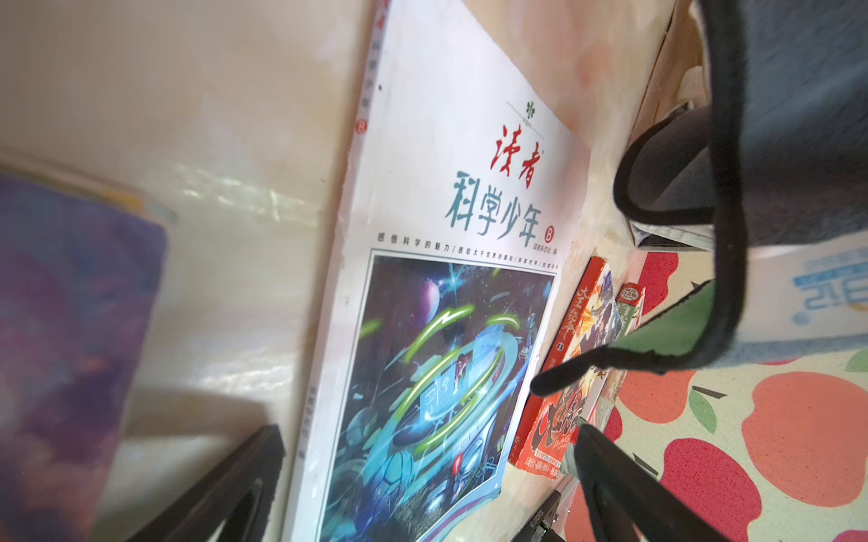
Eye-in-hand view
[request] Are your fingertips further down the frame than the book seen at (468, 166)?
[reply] yes
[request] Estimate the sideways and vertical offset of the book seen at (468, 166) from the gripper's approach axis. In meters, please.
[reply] right: 0.017 m; up: 0.065 m
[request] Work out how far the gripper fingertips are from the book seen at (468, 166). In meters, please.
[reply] 0.099 m
